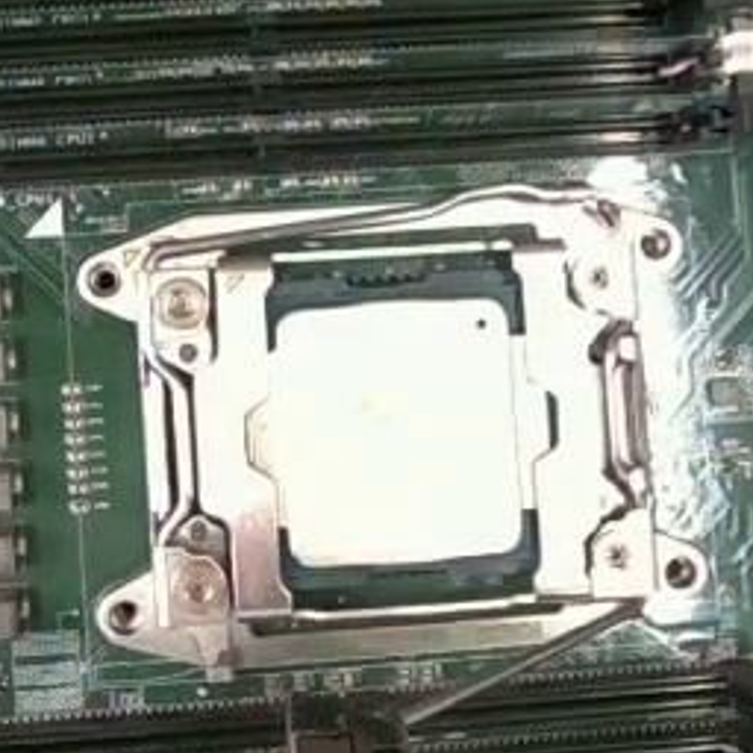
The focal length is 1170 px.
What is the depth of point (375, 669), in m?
0.19
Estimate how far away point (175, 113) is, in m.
0.20
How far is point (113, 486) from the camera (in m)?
0.19
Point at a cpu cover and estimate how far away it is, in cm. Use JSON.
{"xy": [183, 442], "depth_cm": 19.0}
